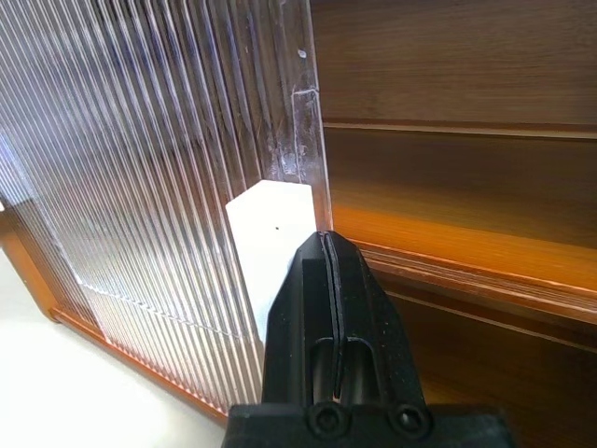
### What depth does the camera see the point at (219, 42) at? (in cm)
11.6 centimetres

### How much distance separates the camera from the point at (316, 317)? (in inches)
2.9 inches

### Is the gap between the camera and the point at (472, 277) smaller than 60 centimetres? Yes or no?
yes

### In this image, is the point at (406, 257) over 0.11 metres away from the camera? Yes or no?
yes

